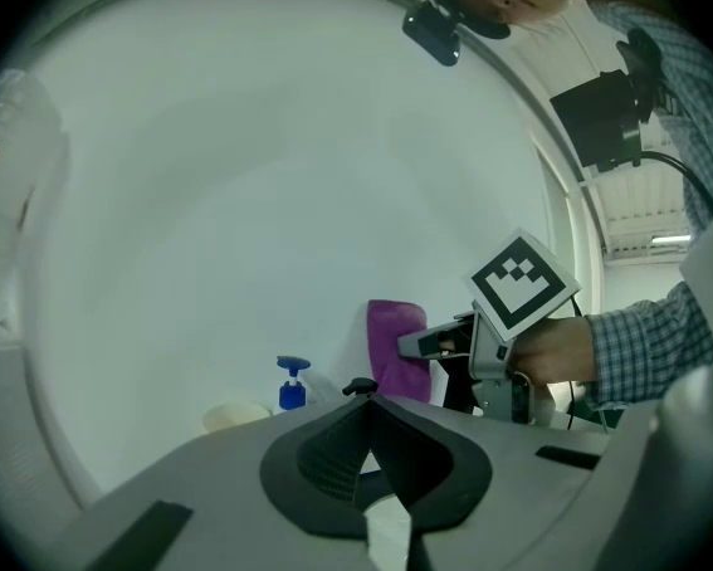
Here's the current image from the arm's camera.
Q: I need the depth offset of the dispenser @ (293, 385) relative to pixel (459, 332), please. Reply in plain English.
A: Just about 3.7 cm.
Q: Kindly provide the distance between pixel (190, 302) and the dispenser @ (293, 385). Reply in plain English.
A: They're about 17.4 cm apart.
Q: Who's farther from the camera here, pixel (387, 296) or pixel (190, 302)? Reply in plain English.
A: Pixel (387, 296) is the farther one.
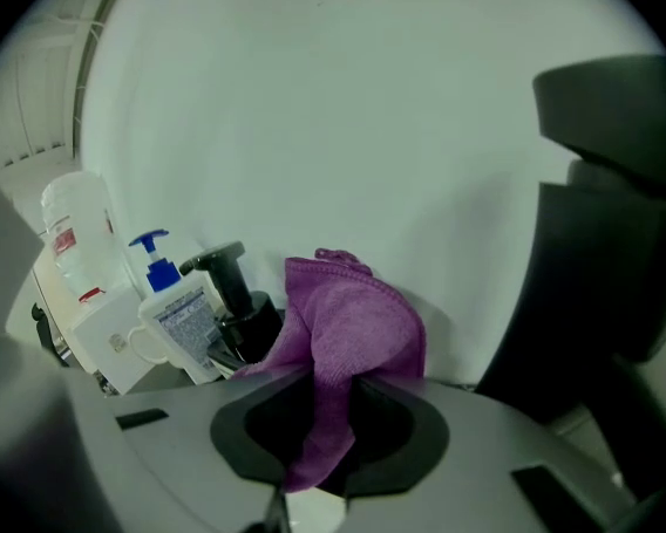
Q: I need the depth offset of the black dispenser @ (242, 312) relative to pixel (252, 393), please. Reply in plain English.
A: Just about 5.8 cm.
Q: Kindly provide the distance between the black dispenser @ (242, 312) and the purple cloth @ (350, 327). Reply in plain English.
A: They're about 7.8 cm apart.
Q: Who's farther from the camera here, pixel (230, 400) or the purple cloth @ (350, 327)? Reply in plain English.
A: The purple cloth @ (350, 327) is the farther one.
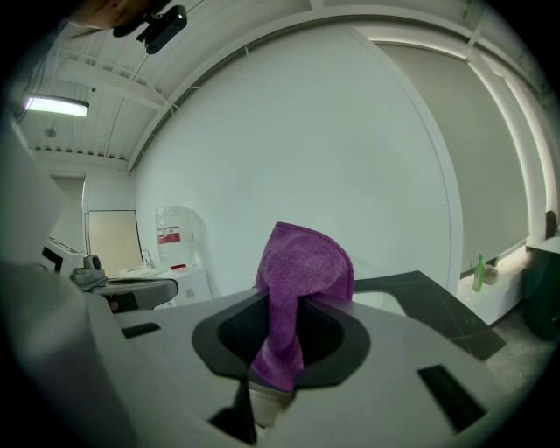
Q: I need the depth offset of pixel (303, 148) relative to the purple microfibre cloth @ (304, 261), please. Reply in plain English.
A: Just about 48.4 cm.
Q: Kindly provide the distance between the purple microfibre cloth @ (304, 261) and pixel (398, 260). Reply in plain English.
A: They're about 62.8 cm apart.
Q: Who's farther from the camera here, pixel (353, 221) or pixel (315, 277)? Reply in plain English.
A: Pixel (353, 221) is the farther one.
